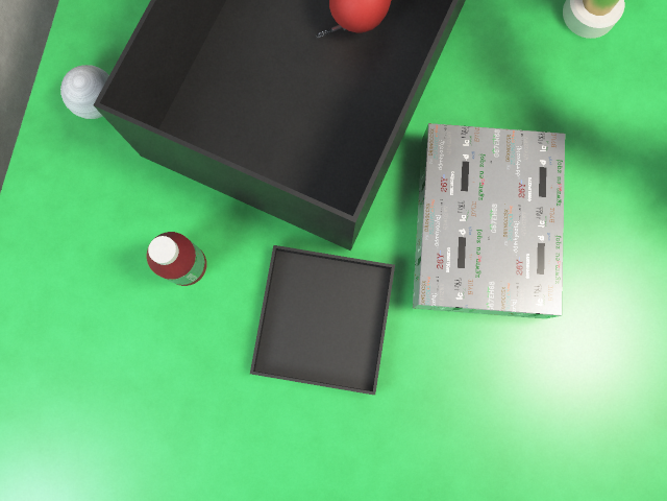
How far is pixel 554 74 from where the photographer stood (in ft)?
2.814

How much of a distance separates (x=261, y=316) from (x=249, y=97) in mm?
290

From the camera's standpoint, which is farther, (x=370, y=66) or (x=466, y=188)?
(x=370, y=66)

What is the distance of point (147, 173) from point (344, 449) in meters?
0.428

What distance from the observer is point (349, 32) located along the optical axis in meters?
0.864

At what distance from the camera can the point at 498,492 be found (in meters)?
0.769

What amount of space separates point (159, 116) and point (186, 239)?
193 millimetres

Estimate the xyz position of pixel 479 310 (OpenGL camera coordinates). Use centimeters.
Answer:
(17.3, -7.1, -76.0)

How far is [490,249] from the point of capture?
29.85 inches

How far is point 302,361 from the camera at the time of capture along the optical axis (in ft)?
2.595

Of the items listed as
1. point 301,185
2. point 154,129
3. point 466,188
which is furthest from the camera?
point 301,185

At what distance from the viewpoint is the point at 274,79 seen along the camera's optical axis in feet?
2.797

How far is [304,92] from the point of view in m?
0.850

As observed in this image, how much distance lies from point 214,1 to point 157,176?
0.784ft

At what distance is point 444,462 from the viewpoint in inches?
30.47

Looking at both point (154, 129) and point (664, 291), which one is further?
point (664, 291)

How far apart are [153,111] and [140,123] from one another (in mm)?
145

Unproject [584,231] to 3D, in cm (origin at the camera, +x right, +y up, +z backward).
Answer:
(32.0, 2.5, -82.2)

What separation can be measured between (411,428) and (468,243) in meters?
0.234

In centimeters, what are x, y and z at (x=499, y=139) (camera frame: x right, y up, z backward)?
(20.2, 13.5, -78.1)

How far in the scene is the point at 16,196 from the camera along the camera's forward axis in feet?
2.717

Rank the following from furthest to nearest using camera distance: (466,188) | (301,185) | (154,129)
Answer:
(301,185) → (466,188) → (154,129)
